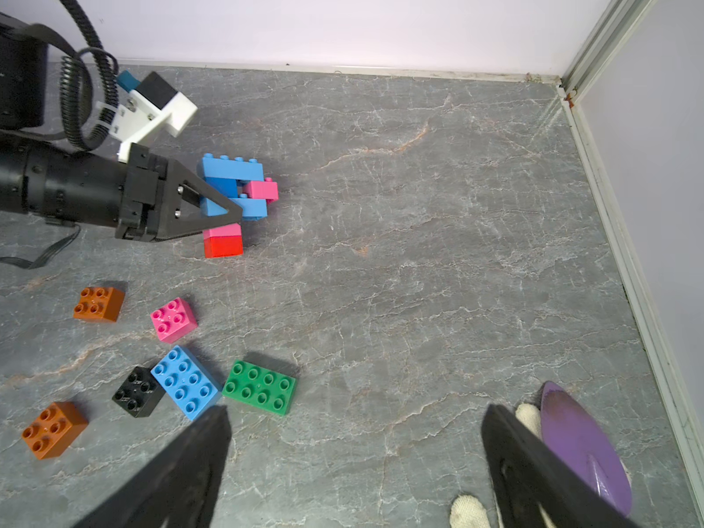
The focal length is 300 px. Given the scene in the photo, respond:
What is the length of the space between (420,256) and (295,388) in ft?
0.643

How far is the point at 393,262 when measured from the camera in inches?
14.00

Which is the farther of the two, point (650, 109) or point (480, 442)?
point (650, 109)

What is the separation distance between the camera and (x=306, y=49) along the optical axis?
457 mm

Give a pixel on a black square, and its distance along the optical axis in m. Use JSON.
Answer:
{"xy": [138, 391], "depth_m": 0.286}

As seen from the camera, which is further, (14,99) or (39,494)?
(39,494)

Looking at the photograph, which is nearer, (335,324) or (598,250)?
(335,324)

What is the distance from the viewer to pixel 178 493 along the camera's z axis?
77 millimetres

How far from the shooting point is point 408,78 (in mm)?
481

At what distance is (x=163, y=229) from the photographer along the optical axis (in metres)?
0.247

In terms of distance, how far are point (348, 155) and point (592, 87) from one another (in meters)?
0.402

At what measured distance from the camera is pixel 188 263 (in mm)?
354

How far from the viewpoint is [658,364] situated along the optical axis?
31.4 centimetres

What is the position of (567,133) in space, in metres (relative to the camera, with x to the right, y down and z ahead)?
(0.324, -0.182, 0.438)

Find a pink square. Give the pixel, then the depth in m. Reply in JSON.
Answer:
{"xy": [174, 318], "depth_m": 0.306}

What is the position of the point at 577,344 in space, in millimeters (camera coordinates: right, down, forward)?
(244, 81, 321)

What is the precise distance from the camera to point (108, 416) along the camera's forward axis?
0.965 feet

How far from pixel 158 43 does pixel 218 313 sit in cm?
41.8

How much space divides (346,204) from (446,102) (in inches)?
9.40
